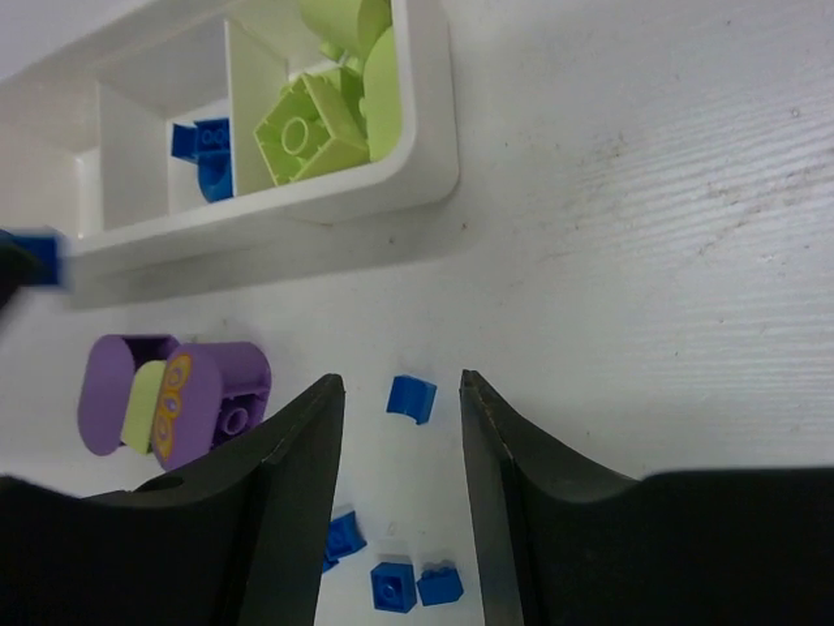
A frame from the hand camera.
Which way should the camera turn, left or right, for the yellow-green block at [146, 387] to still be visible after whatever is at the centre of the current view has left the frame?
Left.
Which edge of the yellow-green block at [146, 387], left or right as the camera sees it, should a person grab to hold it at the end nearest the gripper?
Right.
